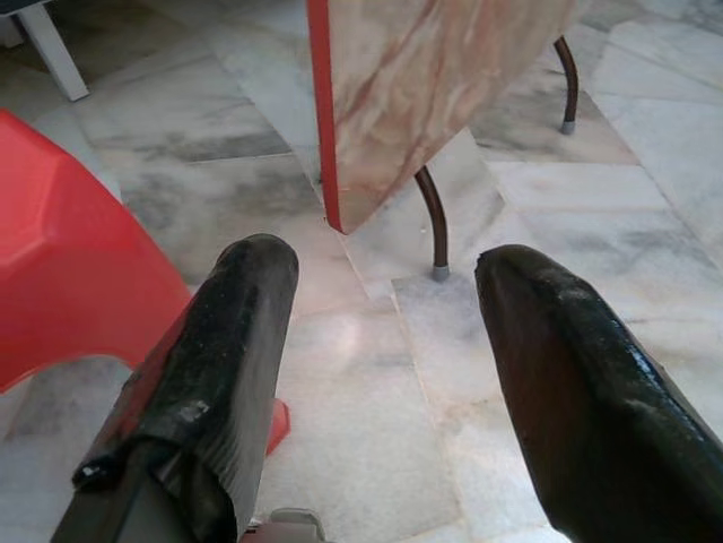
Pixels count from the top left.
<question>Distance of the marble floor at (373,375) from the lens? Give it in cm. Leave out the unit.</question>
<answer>62.0</answer>
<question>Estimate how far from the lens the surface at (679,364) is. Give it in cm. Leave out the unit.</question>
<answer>66.1</answer>
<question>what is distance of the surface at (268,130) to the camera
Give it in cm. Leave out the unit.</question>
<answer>87.3</answer>
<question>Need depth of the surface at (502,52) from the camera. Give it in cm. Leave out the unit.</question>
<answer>52.0</answer>
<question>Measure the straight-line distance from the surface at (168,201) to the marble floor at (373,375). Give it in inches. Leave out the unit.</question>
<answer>17.8</answer>
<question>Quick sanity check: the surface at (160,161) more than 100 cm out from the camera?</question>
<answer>Nope.</answer>
